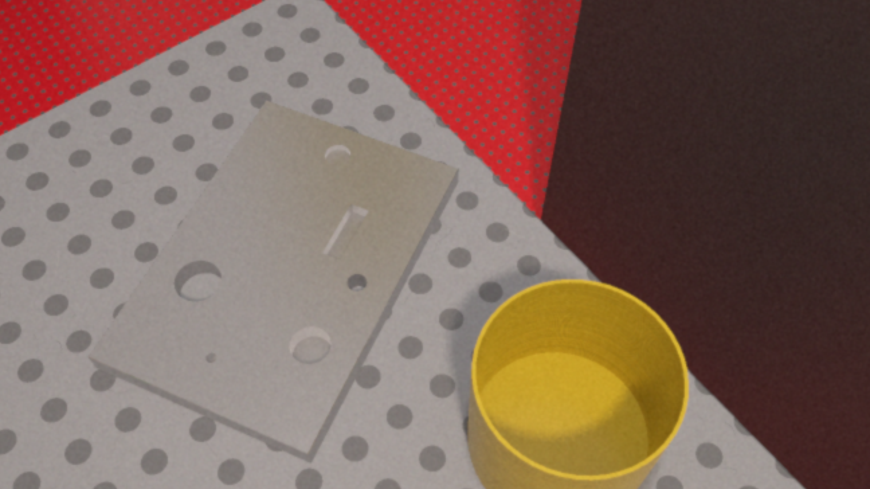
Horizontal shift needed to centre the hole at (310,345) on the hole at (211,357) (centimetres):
5.9
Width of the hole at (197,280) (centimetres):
2.9
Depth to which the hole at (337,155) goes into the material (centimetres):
0.5
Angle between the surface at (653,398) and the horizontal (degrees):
89
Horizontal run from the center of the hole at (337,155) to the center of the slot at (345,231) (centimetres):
6.2
